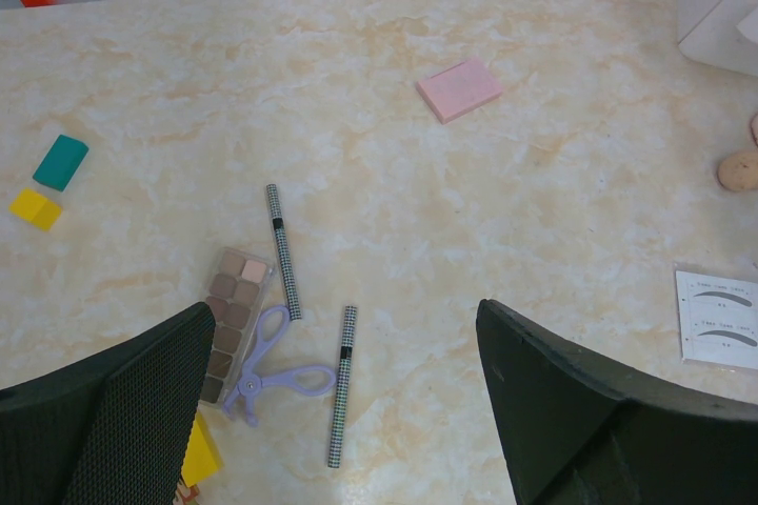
> Shifting the lilac curler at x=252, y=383 which way, left or right in the camera view, would widen the horizontal gap between it and the yellow block at x=31, y=205?
[A] left [B] right
[B] right
> If the lilac curler slid steadily leftward across the picture while the teal block at x=59, y=165 stayed put, would their side-to-side gap shrink at first?
[A] no [B] yes
[B] yes
> Would the palette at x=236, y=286 get closer to the centre if the camera's view shifted left?
[A] yes [B] no
[A] yes
> In a mirrored copy of this image, which would be further left, the palette or the yellow block at x=31, y=205?
[A] the palette [B] the yellow block
[A] the palette
> Because of the teal block at x=59, y=165, which side of the frame is the safe lane, right or left?
[A] left [B] right
[B] right
